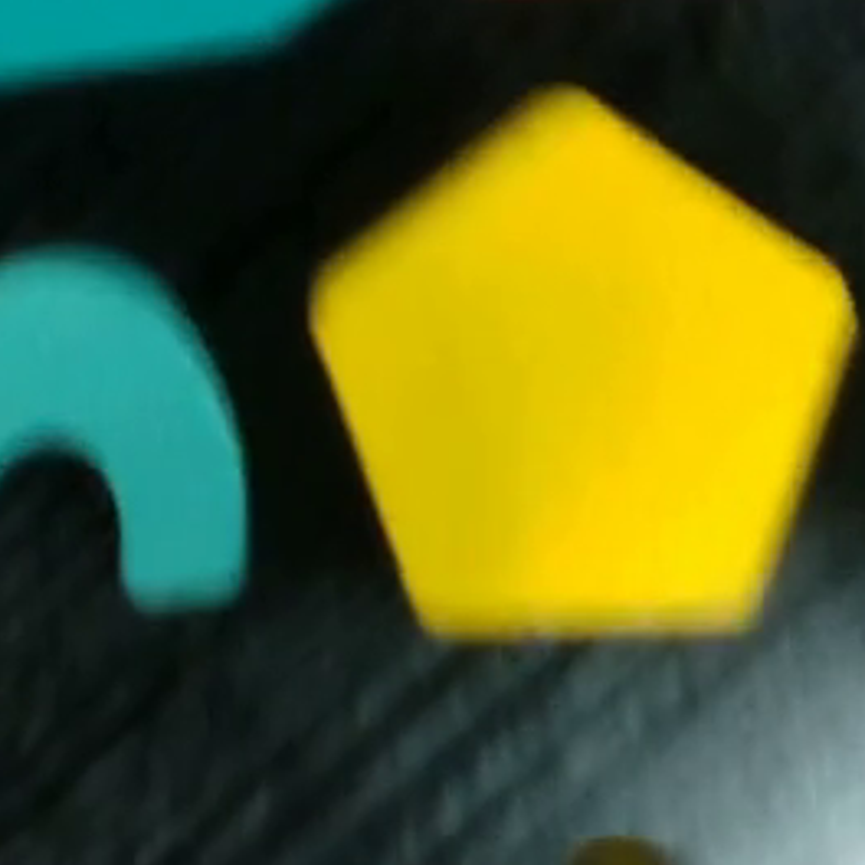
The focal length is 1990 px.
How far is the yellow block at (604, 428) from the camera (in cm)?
13.3
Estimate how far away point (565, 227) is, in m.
0.129
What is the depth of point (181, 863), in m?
0.106
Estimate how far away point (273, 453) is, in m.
0.132
